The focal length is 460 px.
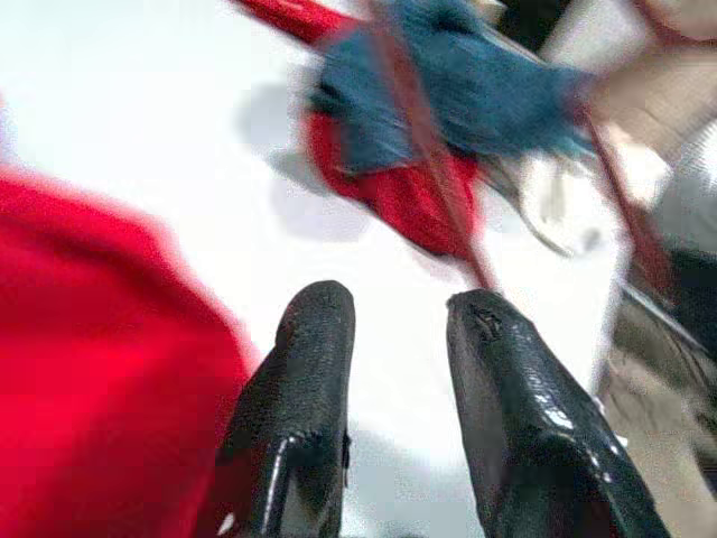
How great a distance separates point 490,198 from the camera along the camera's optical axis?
17.86 inches

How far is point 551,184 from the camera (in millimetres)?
473

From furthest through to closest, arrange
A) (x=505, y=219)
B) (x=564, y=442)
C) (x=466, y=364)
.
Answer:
(x=505, y=219) → (x=466, y=364) → (x=564, y=442)

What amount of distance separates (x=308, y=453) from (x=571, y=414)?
3.5cm

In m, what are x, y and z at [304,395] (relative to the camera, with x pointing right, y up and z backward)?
(-0.008, -0.017, -0.063)

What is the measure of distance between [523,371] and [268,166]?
1.091 feet

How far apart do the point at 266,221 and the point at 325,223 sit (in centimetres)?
4.5

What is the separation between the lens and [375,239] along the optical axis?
347mm

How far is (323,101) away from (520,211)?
0.235 m

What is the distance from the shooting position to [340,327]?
7.9cm

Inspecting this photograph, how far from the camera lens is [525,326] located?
0.253ft

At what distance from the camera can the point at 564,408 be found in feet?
0.200

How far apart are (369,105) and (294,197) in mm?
91

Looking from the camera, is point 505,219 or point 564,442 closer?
point 564,442

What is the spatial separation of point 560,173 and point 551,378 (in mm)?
461

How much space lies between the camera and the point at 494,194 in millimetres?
465

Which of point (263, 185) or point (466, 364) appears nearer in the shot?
point (466, 364)

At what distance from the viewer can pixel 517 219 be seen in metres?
0.445

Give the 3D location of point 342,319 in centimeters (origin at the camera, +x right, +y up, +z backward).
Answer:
(-0.4, -0.9, -8.1)

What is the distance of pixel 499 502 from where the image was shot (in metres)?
0.066

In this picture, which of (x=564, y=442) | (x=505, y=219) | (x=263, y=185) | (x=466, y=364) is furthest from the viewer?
(x=505, y=219)

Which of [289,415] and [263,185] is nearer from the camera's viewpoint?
[289,415]

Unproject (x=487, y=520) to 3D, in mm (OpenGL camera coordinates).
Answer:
(20, -39, -71)
